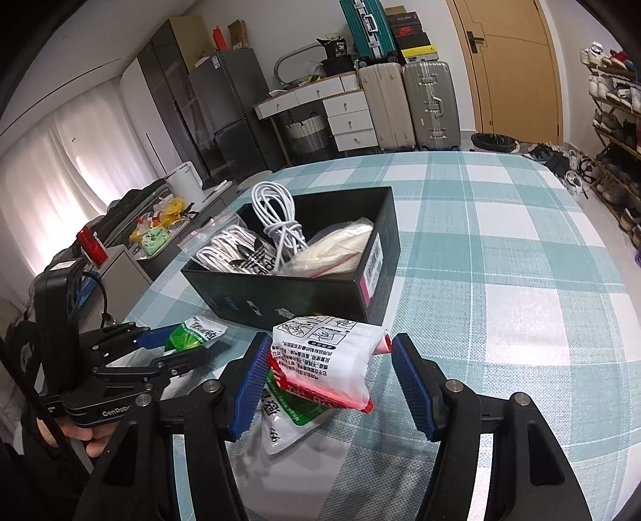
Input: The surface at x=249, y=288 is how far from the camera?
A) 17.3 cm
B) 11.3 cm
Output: A
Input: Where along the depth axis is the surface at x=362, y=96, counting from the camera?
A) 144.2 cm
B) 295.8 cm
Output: A
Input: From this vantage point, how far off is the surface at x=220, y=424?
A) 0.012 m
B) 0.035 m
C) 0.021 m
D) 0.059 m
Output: D
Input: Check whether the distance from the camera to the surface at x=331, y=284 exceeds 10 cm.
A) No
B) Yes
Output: B
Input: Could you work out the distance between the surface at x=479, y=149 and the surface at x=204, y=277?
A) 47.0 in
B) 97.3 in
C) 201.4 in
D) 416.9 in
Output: A
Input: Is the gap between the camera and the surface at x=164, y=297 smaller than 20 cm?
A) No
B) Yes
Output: A
